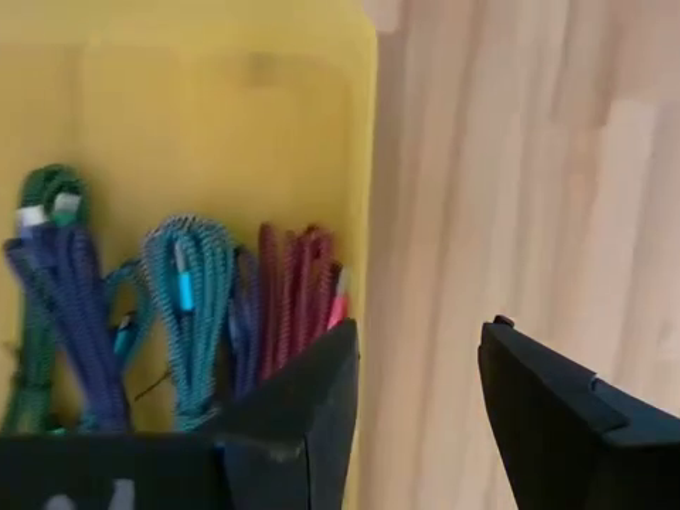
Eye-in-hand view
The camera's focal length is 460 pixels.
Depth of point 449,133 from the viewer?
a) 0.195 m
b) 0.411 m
a)
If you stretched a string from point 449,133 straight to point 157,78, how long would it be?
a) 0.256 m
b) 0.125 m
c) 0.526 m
b)
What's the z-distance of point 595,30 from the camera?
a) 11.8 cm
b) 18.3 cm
b)
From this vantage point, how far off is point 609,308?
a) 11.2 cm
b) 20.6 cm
b)
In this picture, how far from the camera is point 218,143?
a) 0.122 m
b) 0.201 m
b)
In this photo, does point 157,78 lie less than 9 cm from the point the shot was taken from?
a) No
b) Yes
a)
